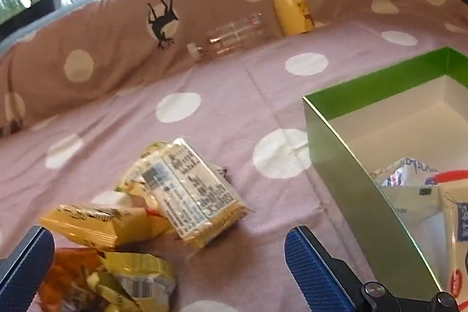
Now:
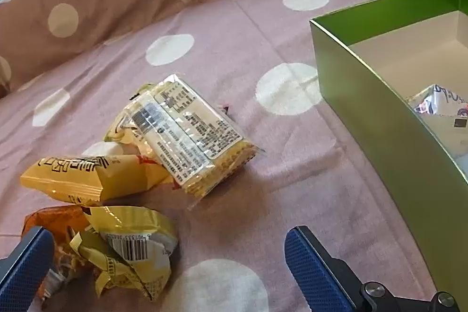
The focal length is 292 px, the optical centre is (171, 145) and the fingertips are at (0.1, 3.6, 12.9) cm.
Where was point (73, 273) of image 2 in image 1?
[83, 305]
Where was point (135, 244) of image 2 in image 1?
[141, 285]
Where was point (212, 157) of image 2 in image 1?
[209, 215]
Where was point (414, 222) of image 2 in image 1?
[380, 276]
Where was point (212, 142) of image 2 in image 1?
[210, 203]
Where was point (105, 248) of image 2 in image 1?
[115, 286]
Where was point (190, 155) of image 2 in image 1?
[191, 213]
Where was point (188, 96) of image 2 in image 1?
[192, 160]
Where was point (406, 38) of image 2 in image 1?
[393, 106]
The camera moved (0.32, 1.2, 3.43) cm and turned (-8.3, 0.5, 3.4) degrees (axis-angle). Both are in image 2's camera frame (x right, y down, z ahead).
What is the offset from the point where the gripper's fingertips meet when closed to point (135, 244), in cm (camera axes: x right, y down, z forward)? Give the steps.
In image 1: (141, 285)
Lens distortion: too large to triangulate
Depth ≈ 14.8 cm
Right of the camera ≈ -1.9 cm
Down from the camera ≈ 5.2 cm
Offset = (right, down, depth) − fingertips = (-1.9, 5.2, 14.8) − (0.1, 3.6, 12.9) = (-2.0, 1.6, 1.9) cm
Between the fingers? no
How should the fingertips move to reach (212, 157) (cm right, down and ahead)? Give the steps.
In image 1: (209, 215)
Lens distortion: too large to triangulate
Depth ≈ 18.4 cm
Right of the camera = (x − centre x) × depth ÷ focal length = (212 − 171) × 18.4 ÷ 292 = 2.6 cm
Down from the camera = (y − centre y) × depth ÷ focal length = (157 − 145) × 18.4 ÷ 292 = 0.8 cm
Offset = (right, down, depth) − fingertips = (2.6, 0.8, 18.4) − (0.1, 3.6, 12.9) = (2.5, -2.8, 5.5) cm
Between the fingers? no
